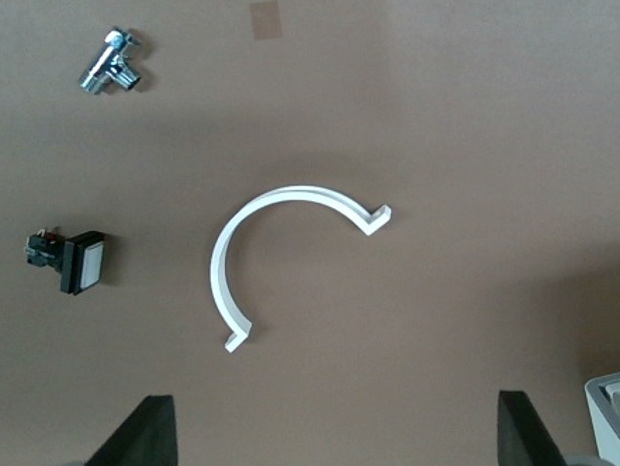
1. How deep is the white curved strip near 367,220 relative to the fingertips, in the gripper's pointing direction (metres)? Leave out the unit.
0.323
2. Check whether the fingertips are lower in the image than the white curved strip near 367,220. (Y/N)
Y
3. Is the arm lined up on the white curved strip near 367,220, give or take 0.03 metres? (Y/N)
Y
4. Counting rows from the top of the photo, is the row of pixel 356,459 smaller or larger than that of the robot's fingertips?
larger
